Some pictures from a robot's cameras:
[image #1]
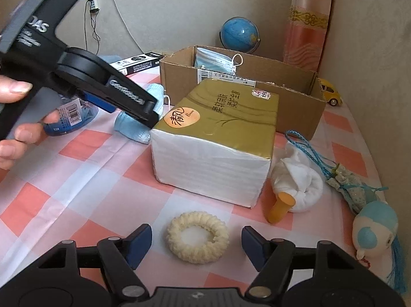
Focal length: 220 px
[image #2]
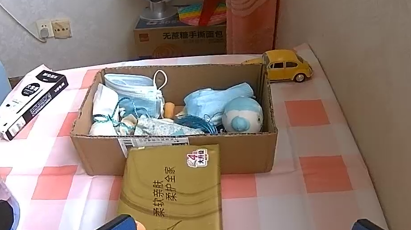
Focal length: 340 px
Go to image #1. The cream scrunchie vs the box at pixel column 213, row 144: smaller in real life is the cream scrunchie.
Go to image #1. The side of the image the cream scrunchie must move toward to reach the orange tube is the right.
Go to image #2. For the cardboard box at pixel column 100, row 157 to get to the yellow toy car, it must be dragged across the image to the right.
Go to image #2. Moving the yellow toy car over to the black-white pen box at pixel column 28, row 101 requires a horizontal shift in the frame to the left.
